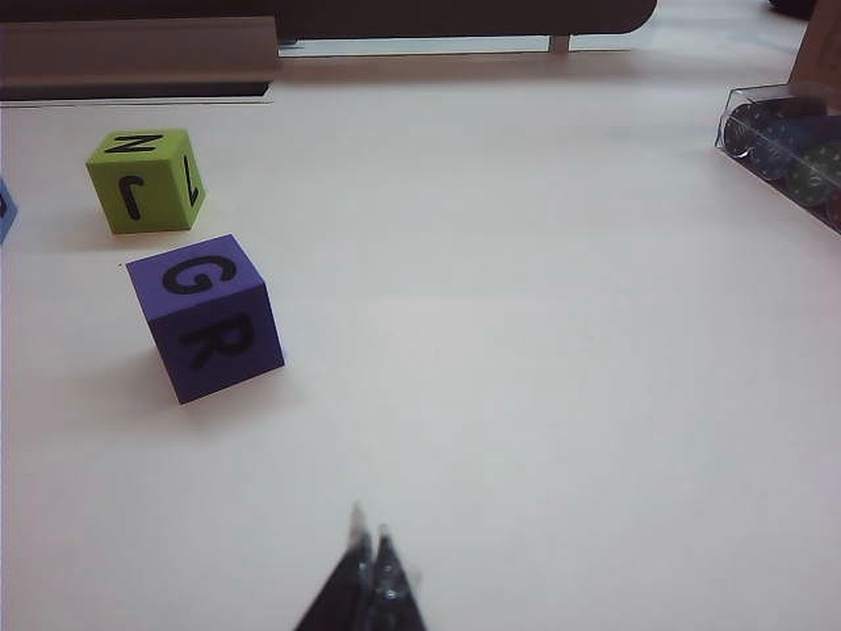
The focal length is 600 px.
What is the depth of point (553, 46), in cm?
69.6
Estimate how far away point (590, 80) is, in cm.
61.8
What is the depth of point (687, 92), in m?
0.58
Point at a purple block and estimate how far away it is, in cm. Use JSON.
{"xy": [205, 317], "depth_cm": 25.5}
